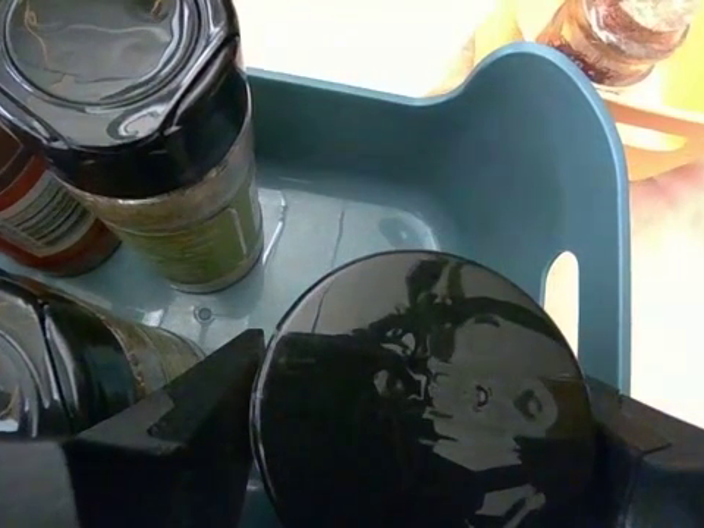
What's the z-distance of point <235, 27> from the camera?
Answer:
7.8 centimetres.
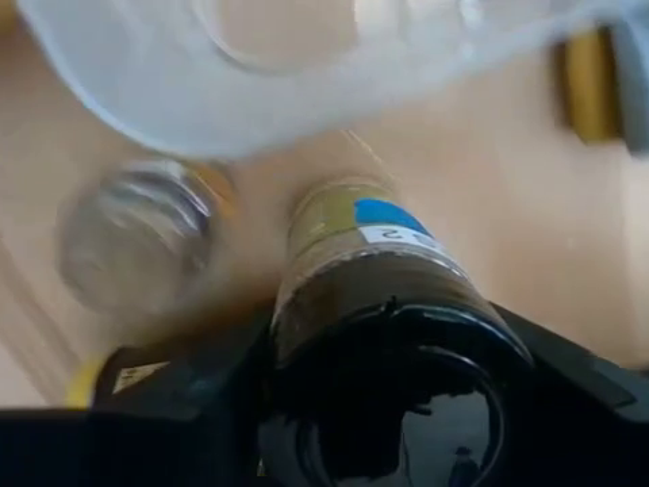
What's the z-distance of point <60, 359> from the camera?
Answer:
19.4 centimetres.
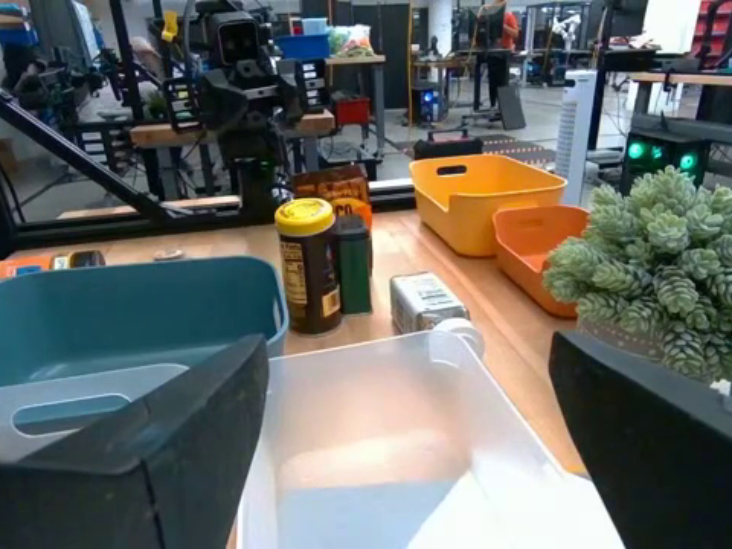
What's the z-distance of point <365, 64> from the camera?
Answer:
347.0 centimetres.
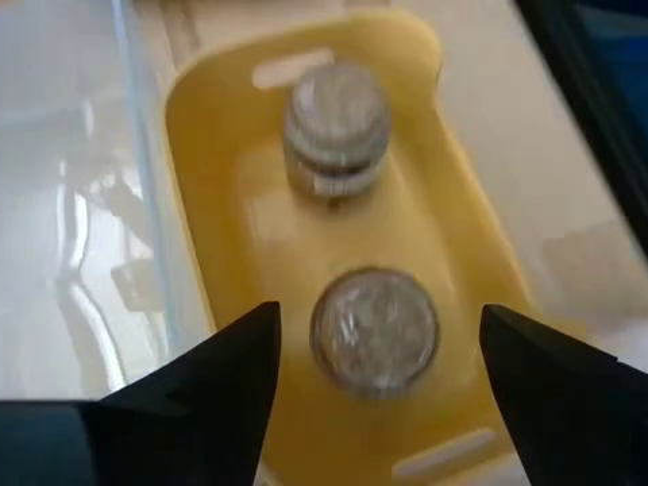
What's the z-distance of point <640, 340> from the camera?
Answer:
16.3 centimetres.
